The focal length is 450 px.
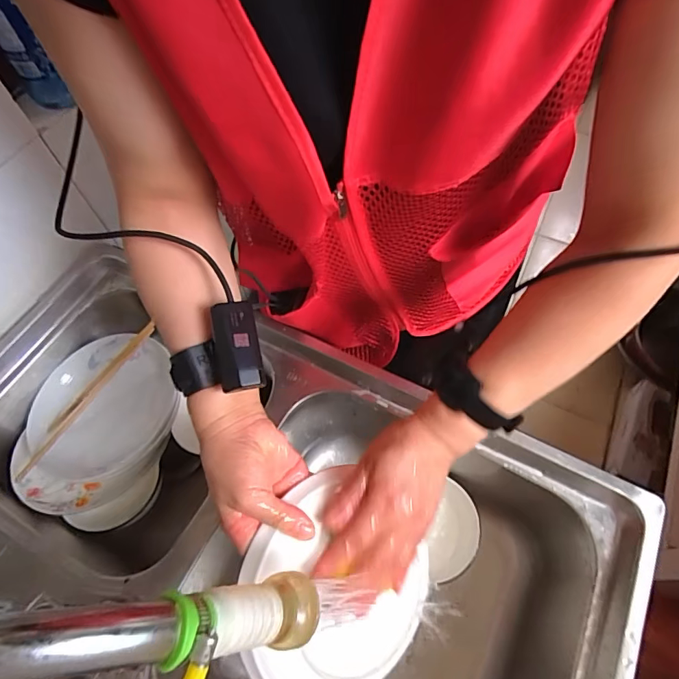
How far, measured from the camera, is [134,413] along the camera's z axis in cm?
62.3

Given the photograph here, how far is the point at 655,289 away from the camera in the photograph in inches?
12.14

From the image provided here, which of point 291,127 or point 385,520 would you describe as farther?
point 385,520

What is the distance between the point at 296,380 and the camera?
0.55m

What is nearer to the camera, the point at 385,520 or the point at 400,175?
the point at 400,175

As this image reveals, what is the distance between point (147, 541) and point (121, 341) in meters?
0.28

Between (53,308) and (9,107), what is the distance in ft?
0.81

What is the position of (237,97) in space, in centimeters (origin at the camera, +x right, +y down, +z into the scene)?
(-5.6, -13.3, 24.8)

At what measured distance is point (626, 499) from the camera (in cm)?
45.6

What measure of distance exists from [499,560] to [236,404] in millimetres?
416

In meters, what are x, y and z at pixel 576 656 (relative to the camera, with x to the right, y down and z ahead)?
(0.217, 0.291, 0.415)

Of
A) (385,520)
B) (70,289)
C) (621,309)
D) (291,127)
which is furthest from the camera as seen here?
(70,289)

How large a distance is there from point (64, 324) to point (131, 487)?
0.810 ft

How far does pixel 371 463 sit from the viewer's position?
0.38 meters

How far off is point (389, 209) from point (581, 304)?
158 mm

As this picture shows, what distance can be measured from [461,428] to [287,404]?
9.16 inches

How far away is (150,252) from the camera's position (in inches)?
14.56

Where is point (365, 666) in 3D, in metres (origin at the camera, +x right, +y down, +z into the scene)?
(0.022, 0.272, 0.377)

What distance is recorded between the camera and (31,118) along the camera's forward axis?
0.53m

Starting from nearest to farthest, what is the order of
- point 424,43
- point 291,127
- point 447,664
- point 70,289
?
point 424,43
point 291,127
point 447,664
point 70,289

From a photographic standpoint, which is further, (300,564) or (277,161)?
(300,564)

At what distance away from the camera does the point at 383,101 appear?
10.56 inches

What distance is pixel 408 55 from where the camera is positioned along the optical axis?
242mm
